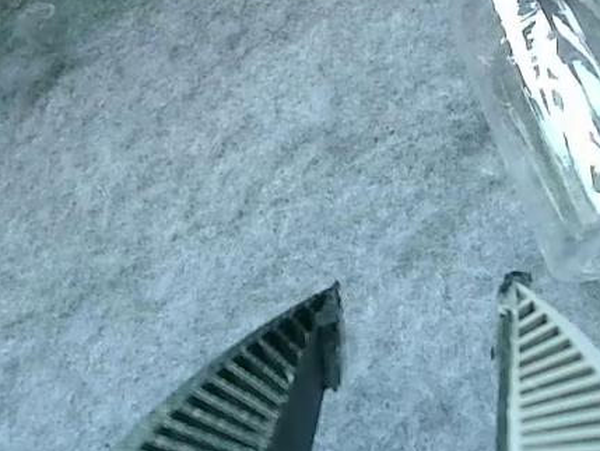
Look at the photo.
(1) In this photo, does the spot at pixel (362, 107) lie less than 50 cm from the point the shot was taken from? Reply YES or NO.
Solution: YES
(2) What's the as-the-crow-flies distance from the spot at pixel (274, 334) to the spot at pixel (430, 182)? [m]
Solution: about 0.096 m
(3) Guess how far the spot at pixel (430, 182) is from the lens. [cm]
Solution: about 19.1 cm
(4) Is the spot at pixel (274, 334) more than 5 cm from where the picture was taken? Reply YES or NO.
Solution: YES
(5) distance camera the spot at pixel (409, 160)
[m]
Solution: about 0.197 m
